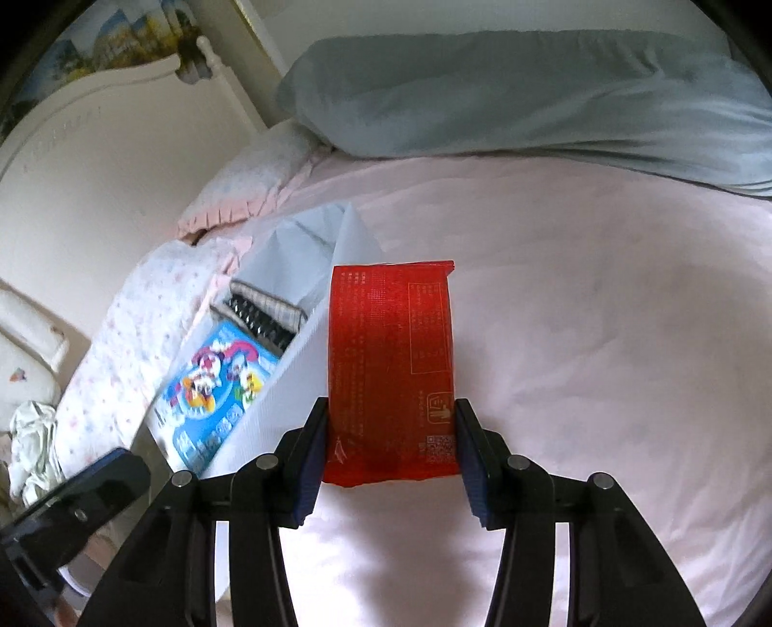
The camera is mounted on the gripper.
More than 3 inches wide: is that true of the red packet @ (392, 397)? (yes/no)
no
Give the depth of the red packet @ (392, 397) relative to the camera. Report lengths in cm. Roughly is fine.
12 centimetres.
